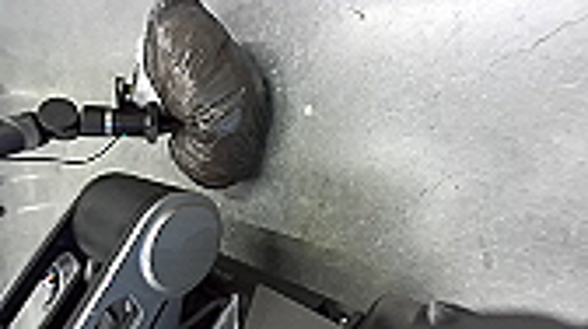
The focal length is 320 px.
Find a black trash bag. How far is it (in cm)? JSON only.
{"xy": [201, 71], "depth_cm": 50.5}
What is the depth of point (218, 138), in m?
0.543
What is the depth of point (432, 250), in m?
0.459
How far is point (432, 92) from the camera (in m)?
0.450
